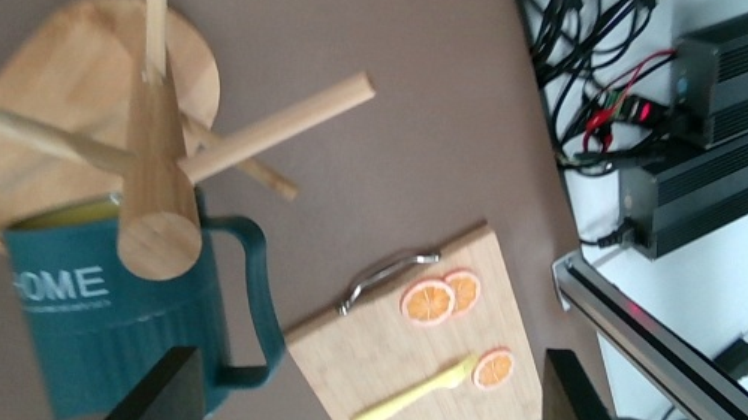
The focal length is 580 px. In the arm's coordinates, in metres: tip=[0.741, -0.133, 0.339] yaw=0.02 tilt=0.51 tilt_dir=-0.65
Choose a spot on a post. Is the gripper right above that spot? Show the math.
Post: at (157, 172)
Where the gripper would land: (255, 161)
Error right in the image ≈ -0.046 m
Error up in the image ≈ 0.045 m
Image right, in the arm's axes = (cos(yaw), sin(yaw)) = (cos(0.02), sin(0.02)) = (1.000, 0.020)
Image up, in the arm's axes = (-sin(yaw), cos(yaw)) = (-0.020, 1.000)
Move = error right * image right + error up * image up = -0.046 * (1.000, 0.020) + 0.045 * (-0.020, 1.000) = (-0.047, 0.044) m
Target = tip + move = (0.741, -0.133) + (-0.047, 0.044) = (0.694, -0.089) m
Distance to move = sqrt((-0.047)^2 + 0.044^2) = 0.064 m
Lined up (within 0.02 m)? 0.064 >= 0.02, so no
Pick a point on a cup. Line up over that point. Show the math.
Cup: at (105, 322)
Where the gripper would land: (255, 161)
Error right in the image ≈ -0.073 m
Error up in the image ≈ -0.013 m
Image right, in the arm's axes = (cos(yaw), sin(yaw)) = (cos(0.02), sin(0.02)) = (1.000, 0.020)
Image up, in the arm's axes = (-sin(yaw), cos(yaw)) = (-0.020, 1.000)
Move = error right * image right + error up * image up = -0.073 * (1.000, 0.020) + (-0.013) * (-0.020, 1.000) = (-0.073, -0.014) m
Target = tip + move = (0.741, -0.133) + (-0.073, -0.014) = (0.668, -0.147) m
Distance to move = sqrt((-0.073)^2 + (-0.014)^2) = 0.074 m
Lined up to begin with (within 0.02 m)? 0.074 >= 0.02, so no
